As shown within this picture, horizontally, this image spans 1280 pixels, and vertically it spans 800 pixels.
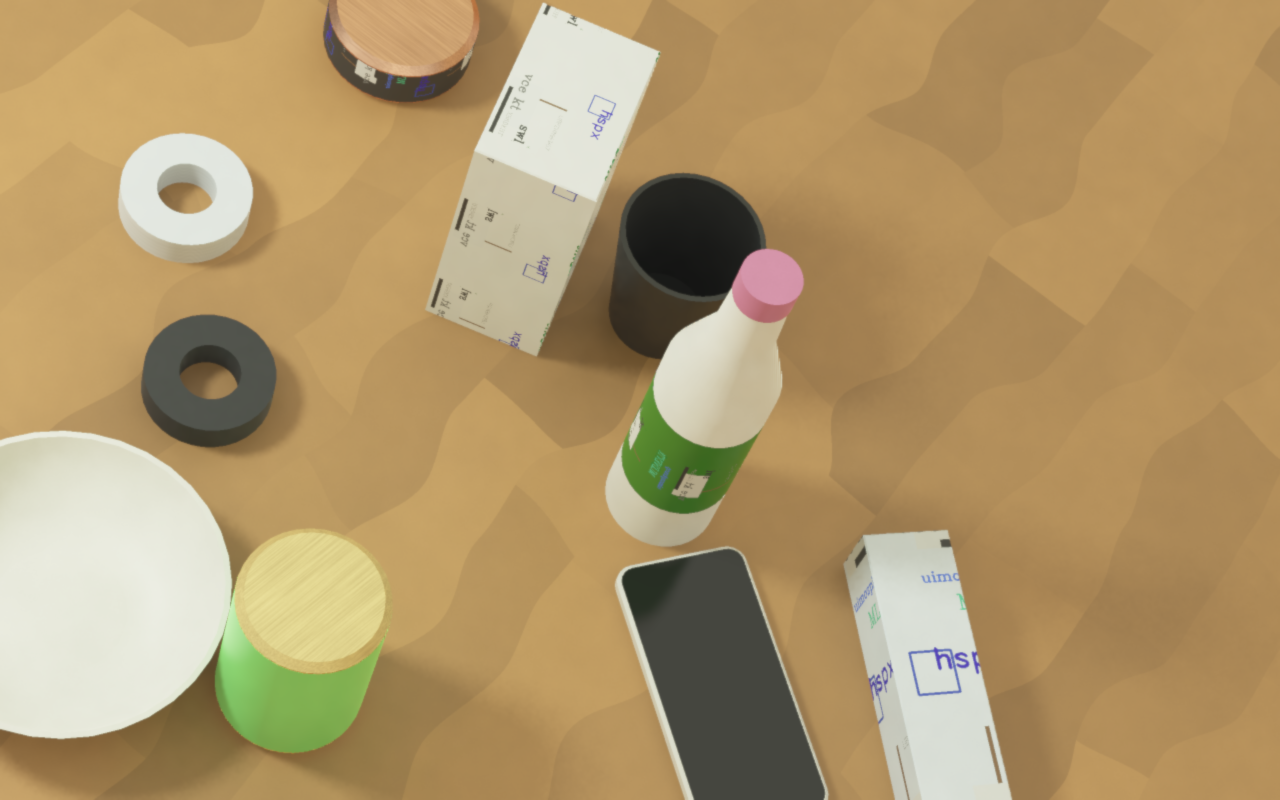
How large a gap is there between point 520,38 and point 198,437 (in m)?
0.329

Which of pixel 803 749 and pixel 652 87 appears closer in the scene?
pixel 803 749

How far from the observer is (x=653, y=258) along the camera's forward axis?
61.16 inches

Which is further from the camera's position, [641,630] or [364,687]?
[641,630]

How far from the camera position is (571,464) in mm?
1501

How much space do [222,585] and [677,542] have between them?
0.817 feet

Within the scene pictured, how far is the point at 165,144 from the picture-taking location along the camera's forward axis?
151.6 cm

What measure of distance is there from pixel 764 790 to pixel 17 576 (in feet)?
1.277

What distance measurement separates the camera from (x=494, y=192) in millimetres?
1413

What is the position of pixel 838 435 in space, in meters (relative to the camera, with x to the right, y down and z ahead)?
(0.109, 0.019, 1.546)

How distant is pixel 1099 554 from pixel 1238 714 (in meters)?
0.114

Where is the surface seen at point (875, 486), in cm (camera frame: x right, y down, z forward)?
(12.8, 4.7, 153.6)

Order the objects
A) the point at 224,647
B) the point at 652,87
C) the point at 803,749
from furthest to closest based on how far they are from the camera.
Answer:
the point at 652,87, the point at 803,749, the point at 224,647

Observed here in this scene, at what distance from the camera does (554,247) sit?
143.5 cm

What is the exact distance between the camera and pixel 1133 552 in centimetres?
155.2

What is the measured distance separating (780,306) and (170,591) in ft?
1.133

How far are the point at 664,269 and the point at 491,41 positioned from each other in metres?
0.176

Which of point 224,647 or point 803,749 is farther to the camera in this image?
point 803,749

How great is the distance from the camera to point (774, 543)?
1.505 meters

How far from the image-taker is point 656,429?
4.606 feet

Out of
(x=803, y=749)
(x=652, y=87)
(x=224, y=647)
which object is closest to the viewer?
(x=224, y=647)

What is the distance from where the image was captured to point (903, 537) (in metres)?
1.481

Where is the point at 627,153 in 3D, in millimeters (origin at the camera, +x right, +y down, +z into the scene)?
(-7, -140, 1604)
